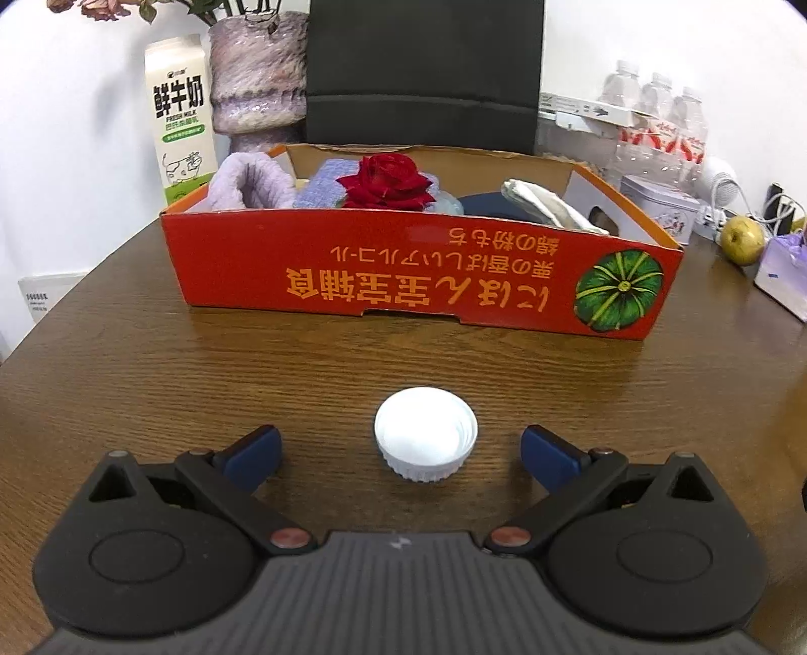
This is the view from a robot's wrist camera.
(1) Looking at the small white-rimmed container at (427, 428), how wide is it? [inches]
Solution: 1.6 in
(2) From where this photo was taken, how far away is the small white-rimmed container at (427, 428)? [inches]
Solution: 5.7 in
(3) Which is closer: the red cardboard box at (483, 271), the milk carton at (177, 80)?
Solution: The red cardboard box
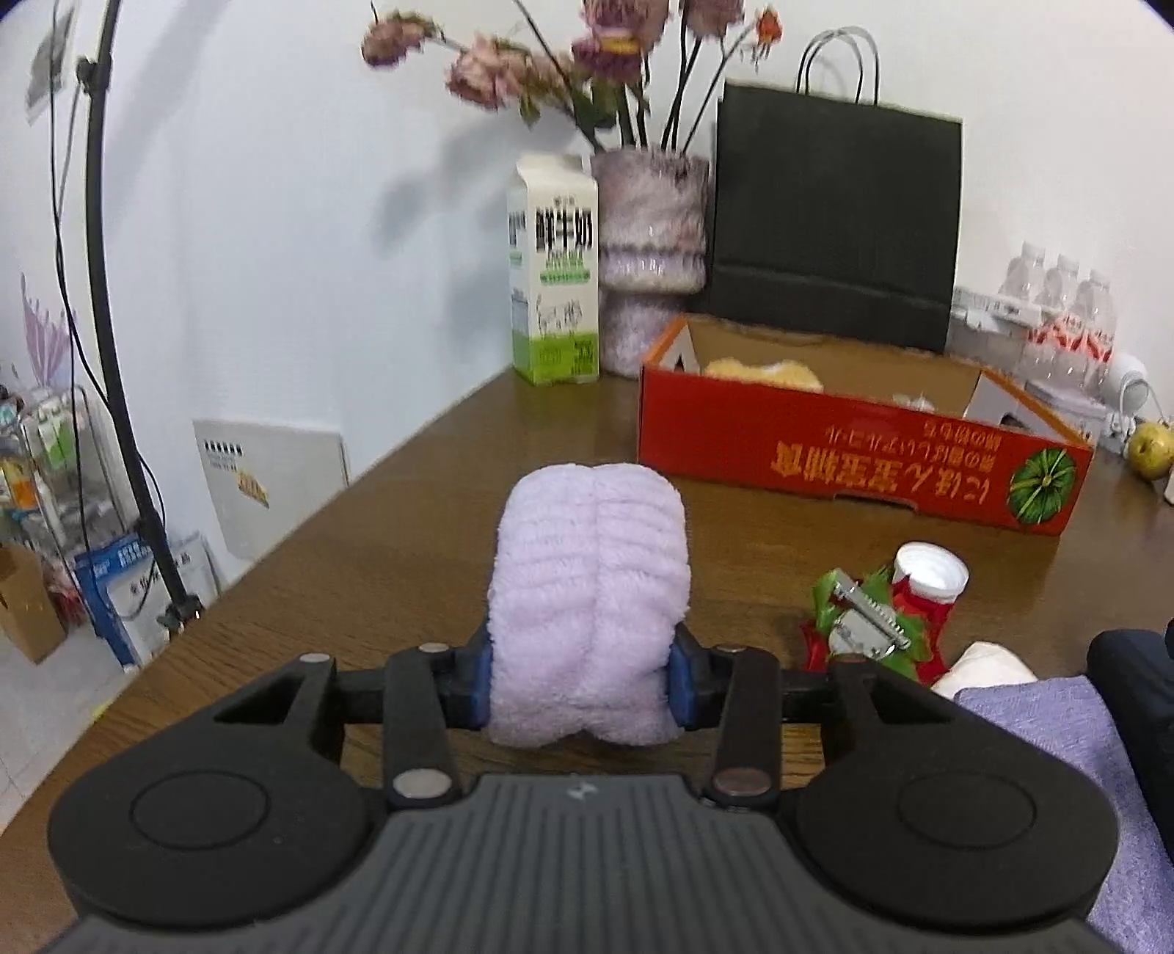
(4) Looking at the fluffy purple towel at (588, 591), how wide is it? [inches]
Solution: 1.9 in
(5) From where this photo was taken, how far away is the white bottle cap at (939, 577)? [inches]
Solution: 8.8 in
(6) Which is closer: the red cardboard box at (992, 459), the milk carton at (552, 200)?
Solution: The red cardboard box
